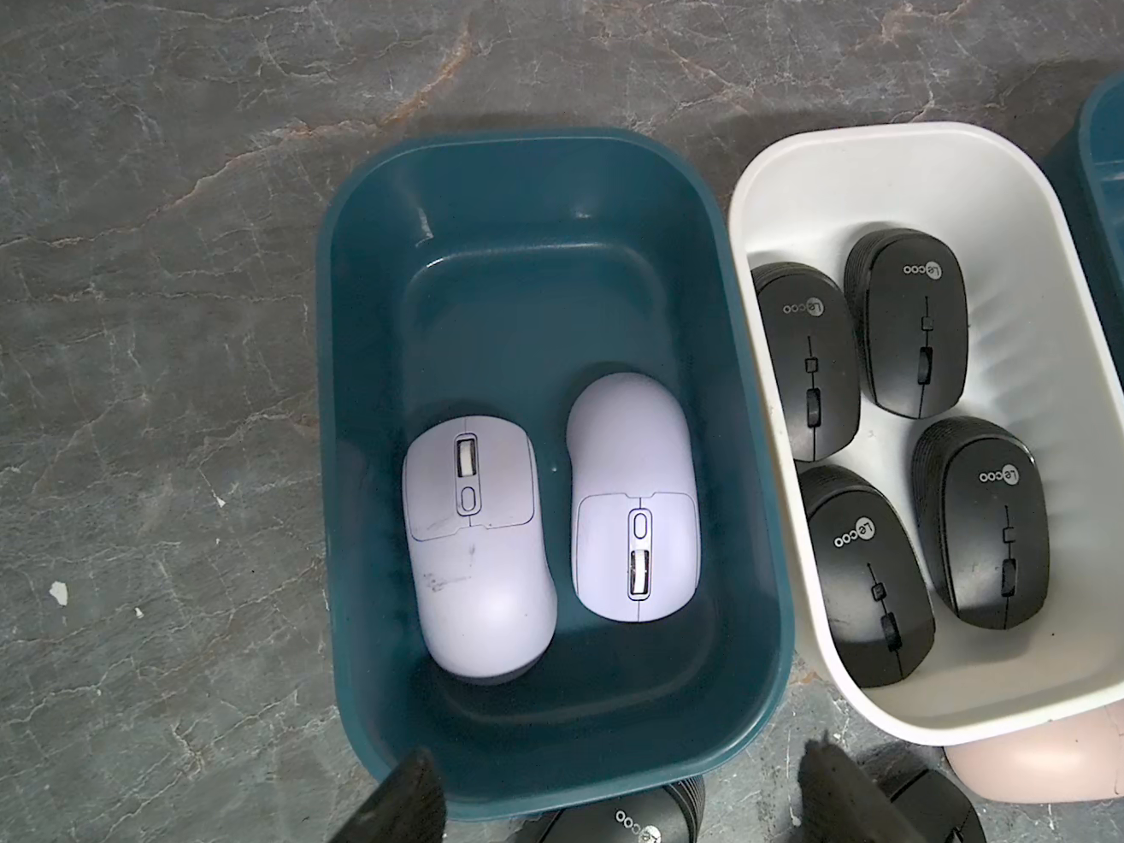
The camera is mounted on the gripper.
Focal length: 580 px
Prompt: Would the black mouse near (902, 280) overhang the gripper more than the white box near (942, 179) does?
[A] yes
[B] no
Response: [B]

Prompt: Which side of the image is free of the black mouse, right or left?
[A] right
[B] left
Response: [B]

